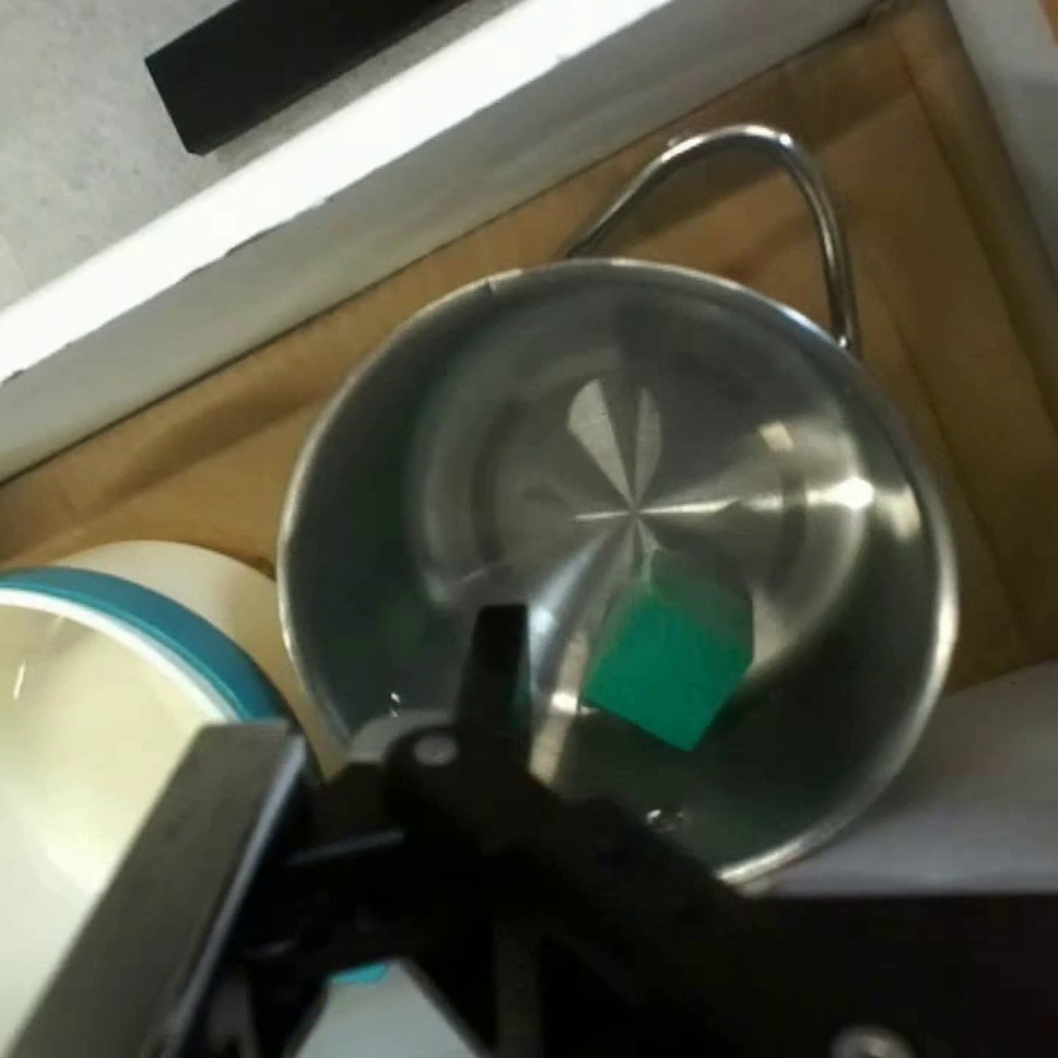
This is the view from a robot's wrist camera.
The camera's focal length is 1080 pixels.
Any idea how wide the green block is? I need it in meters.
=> 0.031 m
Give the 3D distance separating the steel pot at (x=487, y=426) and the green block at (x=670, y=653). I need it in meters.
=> 0.066 m
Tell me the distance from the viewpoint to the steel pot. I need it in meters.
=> 0.245 m
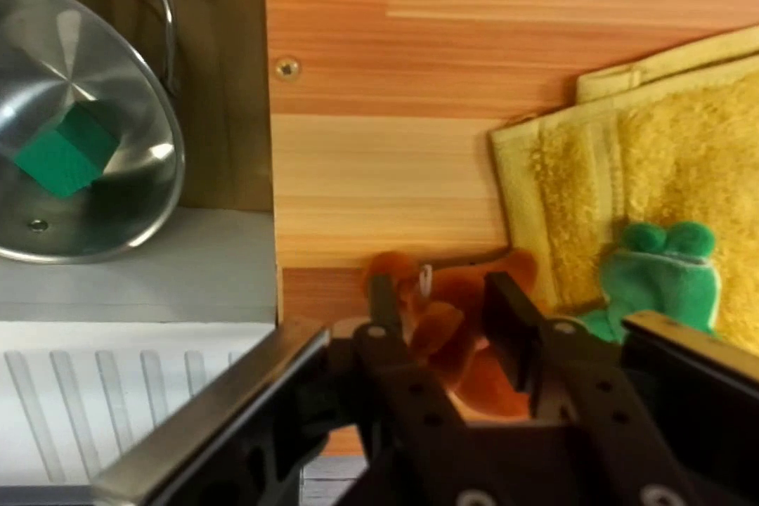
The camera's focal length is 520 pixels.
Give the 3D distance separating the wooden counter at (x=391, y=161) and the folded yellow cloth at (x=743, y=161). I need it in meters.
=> 0.119 m
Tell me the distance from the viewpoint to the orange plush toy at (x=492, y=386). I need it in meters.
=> 0.165 m
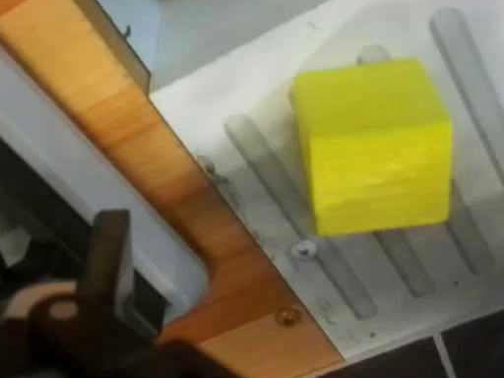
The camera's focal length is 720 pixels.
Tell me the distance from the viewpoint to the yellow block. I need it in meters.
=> 0.149 m
